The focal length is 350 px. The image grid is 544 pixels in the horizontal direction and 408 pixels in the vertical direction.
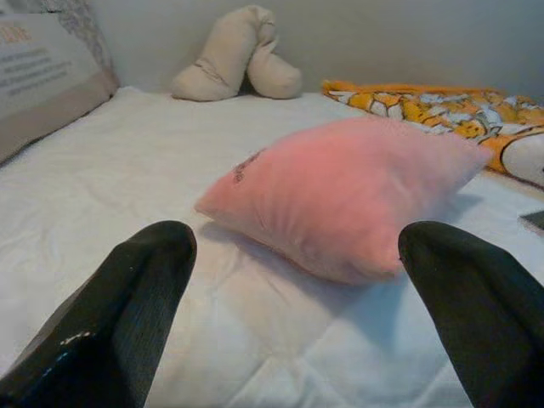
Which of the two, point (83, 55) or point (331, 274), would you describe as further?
point (83, 55)

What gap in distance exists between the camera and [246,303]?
1.179 feet

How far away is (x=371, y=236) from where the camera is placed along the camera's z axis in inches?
11.82

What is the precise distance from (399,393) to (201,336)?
0.194 meters

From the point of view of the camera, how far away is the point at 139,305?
67mm

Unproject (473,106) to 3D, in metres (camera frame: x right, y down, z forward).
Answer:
(0.667, -0.332, 1.156)

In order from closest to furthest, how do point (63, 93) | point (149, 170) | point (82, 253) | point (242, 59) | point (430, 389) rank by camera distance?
1. point (430, 389)
2. point (82, 253)
3. point (149, 170)
4. point (63, 93)
5. point (242, 59)

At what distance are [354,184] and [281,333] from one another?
0.533 ft

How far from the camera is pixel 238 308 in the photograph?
1.165 feet

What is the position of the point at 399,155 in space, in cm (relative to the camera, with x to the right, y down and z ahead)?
(14.2, -5.6, 39.1)

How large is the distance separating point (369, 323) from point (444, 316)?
288 mm

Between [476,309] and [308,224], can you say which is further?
[308,224]

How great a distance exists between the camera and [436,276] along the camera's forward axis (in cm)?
8.6

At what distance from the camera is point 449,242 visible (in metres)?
0.084

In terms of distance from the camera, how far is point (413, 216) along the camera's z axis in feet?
1.161

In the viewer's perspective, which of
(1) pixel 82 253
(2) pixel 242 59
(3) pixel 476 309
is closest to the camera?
(3) pixel 476 309

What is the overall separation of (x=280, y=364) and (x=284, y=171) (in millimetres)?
189

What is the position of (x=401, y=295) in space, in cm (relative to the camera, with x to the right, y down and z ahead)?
(13.7, 9.7, 37.3)

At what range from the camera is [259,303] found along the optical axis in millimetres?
360

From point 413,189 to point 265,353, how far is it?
229mm

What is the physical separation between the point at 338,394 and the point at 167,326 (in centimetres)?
28.6

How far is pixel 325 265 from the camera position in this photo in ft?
1.097
